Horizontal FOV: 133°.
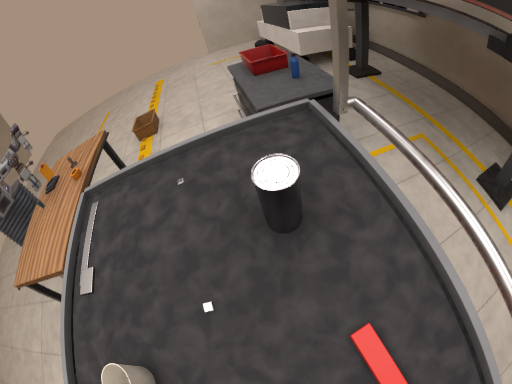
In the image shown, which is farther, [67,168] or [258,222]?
[67,168]

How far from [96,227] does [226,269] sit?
0.424m

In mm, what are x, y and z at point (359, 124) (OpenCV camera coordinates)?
(1069, -697, 2041)

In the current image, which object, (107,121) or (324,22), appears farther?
(107,121)

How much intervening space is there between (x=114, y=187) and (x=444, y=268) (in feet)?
2.774

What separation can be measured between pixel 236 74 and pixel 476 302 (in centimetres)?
246.8

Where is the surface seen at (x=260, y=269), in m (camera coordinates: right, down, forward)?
(0.008, 0.134, 0.365)

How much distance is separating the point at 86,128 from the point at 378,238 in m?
5.732

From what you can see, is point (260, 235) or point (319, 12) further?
point (319, 12)

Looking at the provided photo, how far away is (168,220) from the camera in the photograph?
1.550 ft

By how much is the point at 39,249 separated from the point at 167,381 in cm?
109.6

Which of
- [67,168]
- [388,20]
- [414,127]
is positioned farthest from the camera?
[388,20]

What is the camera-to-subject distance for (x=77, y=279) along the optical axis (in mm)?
414

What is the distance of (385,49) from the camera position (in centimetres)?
304.4

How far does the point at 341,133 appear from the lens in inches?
19.80

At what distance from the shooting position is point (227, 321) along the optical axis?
0.318 metres

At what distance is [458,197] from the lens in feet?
0.948

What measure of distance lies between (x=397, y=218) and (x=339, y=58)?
0.369 m

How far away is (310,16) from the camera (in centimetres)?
264.3

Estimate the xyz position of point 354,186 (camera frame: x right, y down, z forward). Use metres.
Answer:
(0.204, -0.011, 0.427)

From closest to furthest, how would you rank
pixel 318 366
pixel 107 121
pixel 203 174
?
1. pixel 318 366
2. pixel 203 174
3. pixel 107 121

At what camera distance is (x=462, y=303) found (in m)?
0.215

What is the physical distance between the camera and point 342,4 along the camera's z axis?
31.7 centimetres
